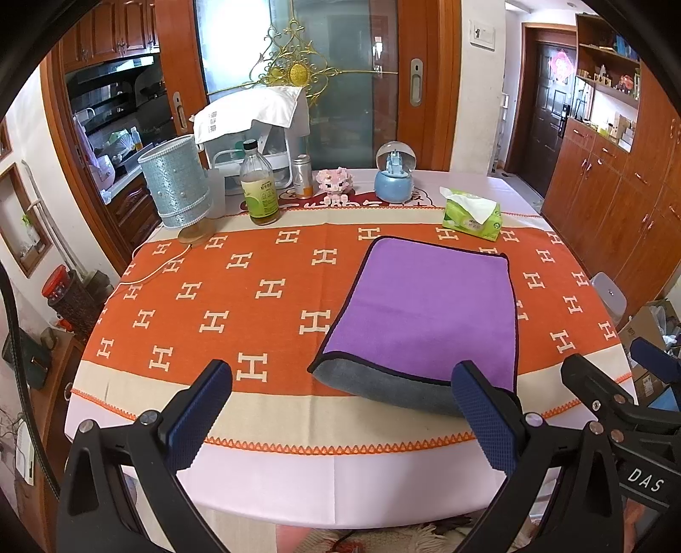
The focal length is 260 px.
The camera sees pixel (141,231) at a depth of 50.1 in.
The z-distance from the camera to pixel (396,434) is 11.0 in.
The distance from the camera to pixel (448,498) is 8.4 in.
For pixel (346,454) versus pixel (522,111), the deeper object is pixel (522,111).
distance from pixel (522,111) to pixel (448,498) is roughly 142.3 in
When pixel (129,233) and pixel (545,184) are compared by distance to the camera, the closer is pixel (129,233).
